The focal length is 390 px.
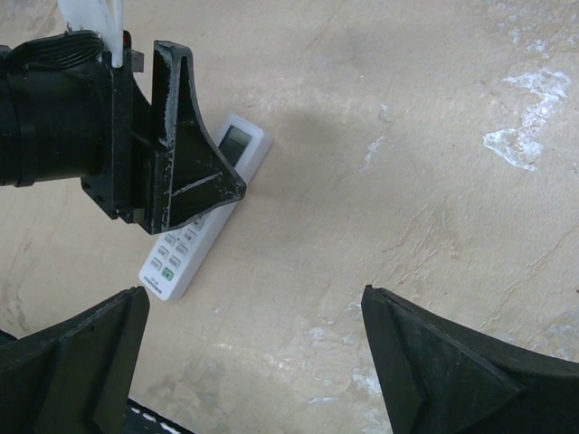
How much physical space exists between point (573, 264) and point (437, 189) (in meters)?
0.081

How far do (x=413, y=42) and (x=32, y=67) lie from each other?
0.227 m

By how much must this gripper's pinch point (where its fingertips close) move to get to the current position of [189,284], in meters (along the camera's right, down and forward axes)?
(-0.067, 0.026, 0.161)

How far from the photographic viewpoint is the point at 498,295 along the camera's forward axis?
9.21 inches

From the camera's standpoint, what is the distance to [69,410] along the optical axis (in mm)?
83

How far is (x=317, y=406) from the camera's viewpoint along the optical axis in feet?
0.862

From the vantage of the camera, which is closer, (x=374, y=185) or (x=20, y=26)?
(x=374, y=185)

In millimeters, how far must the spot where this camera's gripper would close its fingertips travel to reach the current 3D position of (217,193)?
124

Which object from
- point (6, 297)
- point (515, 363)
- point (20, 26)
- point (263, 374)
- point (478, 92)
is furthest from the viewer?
point (20, 26)

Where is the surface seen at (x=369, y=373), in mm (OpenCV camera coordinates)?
(51, 100, 254)

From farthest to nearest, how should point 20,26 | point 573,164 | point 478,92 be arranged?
1. point 20,26
2. point 478,92
3. point 573,164

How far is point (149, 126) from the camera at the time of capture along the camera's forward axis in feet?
0.656

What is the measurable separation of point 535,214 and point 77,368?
0.789ft

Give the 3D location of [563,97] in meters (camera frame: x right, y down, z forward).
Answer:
(0.155, -0.068, 0.234)

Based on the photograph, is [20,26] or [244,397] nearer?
[244,397]

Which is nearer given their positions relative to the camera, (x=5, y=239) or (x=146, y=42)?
(x=146, y=42)

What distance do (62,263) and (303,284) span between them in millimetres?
244

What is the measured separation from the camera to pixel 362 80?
0.277 meters

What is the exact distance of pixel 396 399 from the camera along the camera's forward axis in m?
0.116

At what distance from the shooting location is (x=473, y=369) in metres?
0.076

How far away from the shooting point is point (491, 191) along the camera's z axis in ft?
0.792

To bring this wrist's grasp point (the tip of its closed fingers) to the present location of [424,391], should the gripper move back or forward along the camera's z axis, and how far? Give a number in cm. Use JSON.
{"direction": "back", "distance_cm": 5.0}

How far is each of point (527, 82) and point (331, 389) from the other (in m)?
0.224

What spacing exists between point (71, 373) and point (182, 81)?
0.480 feet

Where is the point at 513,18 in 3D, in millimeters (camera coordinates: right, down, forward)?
(135, -120, 248)

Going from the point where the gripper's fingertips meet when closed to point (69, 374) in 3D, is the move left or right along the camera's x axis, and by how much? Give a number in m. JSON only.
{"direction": "left", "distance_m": 0.036}

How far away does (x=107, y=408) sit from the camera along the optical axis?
0.103 metres
